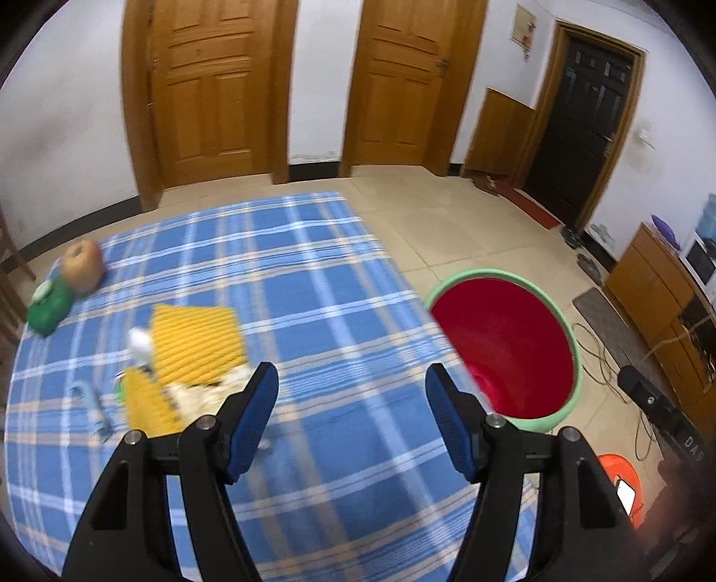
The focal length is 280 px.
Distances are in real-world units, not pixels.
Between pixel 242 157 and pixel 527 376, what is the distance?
6.292 ft

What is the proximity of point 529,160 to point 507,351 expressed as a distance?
2.718 meters

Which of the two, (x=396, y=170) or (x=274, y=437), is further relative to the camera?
(x=396, y=170)

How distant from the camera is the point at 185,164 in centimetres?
143.5

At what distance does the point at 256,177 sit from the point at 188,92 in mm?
804

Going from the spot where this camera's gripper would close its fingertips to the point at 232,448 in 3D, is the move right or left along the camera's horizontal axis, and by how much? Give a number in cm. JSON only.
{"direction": "left", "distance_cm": 3.5}

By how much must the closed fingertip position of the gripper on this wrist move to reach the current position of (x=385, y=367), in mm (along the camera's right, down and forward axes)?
(26, 26, 97)

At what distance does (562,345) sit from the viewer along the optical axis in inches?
12.14

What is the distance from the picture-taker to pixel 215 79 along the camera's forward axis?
1117 millimetres

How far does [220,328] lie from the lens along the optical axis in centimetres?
20.1

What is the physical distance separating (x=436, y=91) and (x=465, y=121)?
13.68 inches

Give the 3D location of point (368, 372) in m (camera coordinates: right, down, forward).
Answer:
(0.011, 0.064, 0.223)

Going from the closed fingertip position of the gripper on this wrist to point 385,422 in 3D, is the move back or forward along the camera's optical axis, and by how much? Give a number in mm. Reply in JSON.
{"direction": "forward", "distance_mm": 63}

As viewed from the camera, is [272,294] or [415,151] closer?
[272,294]

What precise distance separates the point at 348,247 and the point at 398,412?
0.681 ft

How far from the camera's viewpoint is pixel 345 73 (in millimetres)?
1225

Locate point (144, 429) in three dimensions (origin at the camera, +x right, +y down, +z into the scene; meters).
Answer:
(-0.134, 0.085, 0.121)

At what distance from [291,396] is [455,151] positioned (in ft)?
7.818

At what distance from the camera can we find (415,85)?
5.249 ft

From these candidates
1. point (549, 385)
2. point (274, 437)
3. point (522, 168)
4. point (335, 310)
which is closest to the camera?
point (274, 437)

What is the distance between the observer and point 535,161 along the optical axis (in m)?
2.129

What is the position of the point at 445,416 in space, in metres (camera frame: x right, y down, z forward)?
(0.033, 0.043, 0.088)

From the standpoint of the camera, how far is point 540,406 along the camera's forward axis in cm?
30.4

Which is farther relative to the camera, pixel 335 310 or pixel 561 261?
pixel 561 261

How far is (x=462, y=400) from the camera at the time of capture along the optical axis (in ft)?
0.282

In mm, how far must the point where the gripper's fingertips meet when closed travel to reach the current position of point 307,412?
89

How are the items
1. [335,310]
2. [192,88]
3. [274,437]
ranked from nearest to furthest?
[274,437], [335,310], [192,88]
